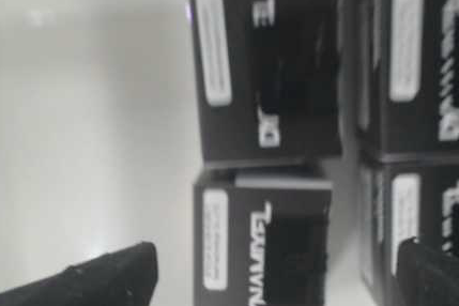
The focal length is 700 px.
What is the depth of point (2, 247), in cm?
29.3
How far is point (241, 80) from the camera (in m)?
0.220
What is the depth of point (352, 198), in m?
0.281
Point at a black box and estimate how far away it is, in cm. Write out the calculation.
Location: (265, 32)
Edges: (196, 73), (338, 70)
Span in pixels = √((338 − 196)² + (73 − 70)²) = 142 px
Physical span ≈ 4.5 cm
Depth = focal length × physical span / span in pixels = 700 × 4.5 / 142 = 22.2 cm
